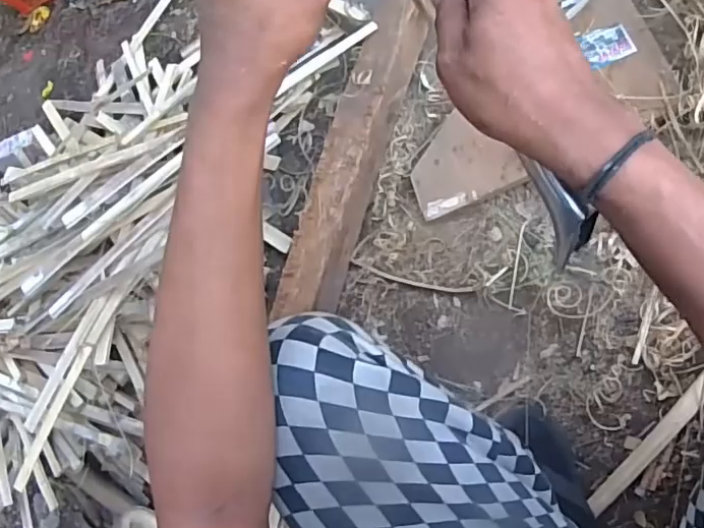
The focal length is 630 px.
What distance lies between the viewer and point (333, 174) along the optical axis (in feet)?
2.648

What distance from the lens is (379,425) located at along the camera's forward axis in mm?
387

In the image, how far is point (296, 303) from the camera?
79.8 centimetres

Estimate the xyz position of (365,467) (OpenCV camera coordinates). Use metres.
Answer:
(0.004, 0.127, 0.380)

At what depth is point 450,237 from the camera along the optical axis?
0.771 meters

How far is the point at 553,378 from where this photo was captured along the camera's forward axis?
68.4cm

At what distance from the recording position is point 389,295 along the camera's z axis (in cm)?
79.2

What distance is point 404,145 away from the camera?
2.681ft

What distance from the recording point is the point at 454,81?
12.06 inches

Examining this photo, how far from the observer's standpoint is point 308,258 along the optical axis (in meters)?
0.804

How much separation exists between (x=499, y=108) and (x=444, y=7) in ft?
0.265

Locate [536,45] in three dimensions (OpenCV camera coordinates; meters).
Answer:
(0.086, -0.106, 0.280)

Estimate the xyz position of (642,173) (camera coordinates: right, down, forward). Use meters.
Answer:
(0.132, -0.041, 0.263)
